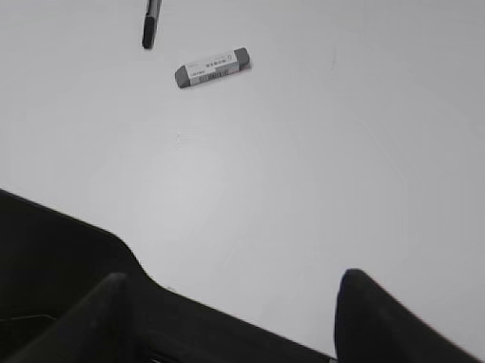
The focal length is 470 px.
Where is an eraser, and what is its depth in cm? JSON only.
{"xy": [219, 66], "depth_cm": 39.1}
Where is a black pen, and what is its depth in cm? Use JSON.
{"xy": [147, 38], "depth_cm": 40.7}
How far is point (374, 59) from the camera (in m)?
0.403
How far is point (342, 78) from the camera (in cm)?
39.8
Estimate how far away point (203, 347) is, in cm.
103.6
